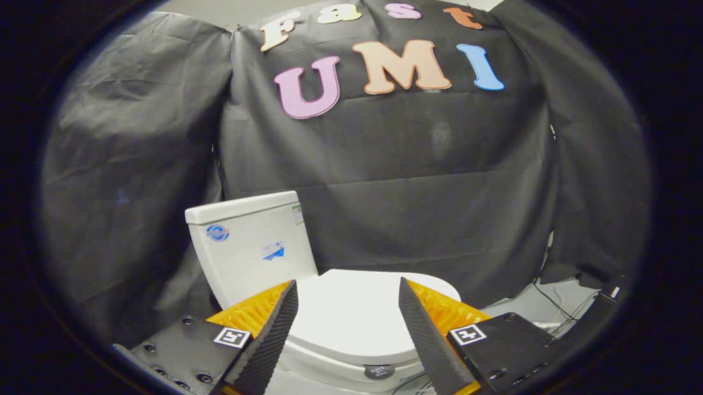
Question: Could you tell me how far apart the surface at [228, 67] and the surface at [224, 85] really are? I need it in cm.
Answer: 15.5 cm

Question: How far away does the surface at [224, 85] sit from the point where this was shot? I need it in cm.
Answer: 77.1 cm

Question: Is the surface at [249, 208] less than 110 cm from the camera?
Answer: yes

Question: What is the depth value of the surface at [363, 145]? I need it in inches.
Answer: 30.3 in

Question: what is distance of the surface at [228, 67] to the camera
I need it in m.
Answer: 0.761 m

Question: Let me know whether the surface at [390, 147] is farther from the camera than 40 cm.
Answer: yes

